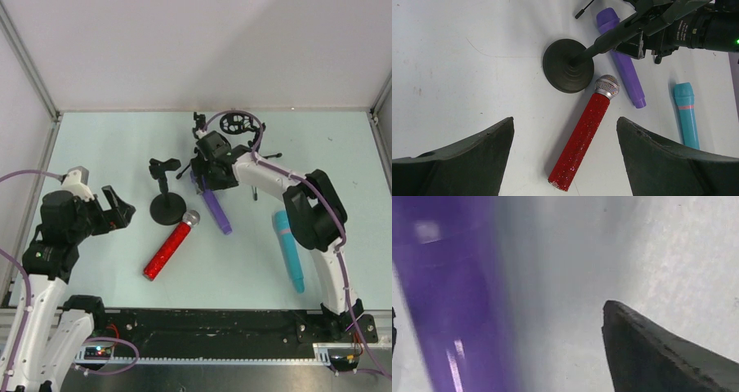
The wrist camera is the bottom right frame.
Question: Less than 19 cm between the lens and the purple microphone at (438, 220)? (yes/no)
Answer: yes

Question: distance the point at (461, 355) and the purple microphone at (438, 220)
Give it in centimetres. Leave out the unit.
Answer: 4.8

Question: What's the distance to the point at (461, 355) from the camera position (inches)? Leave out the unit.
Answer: 5.6

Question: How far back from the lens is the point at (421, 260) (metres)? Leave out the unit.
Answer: 0.123

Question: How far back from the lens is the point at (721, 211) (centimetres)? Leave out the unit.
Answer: 16.4

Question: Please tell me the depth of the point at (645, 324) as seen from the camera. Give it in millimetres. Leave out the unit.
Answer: 123

